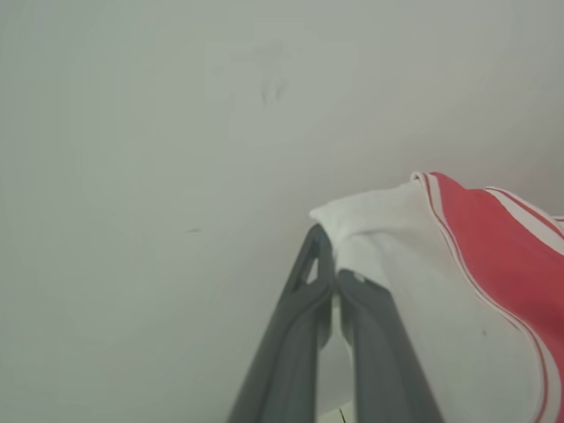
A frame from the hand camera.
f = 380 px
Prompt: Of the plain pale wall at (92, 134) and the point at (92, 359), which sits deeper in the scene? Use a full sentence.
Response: Of the plain pale wall at (92, 134) and the point at (92, 359), the more distant from the viewpoint is the point at (92, 359).

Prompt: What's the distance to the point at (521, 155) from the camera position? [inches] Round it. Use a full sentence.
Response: In camera coordinates, the point at (521, 155) has a depth of 14 in.

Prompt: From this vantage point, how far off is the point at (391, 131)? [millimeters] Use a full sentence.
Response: The camera sees the point at (391, 131) at a depth of 329 mm.

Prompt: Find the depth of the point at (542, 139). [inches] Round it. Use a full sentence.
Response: From the lens, the point at (542, 139) is about 13 in away.

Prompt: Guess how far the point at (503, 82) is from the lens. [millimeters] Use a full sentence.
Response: The distance between the lens and the point at (503, 82) is 310 mm.

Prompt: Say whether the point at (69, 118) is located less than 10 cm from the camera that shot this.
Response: no

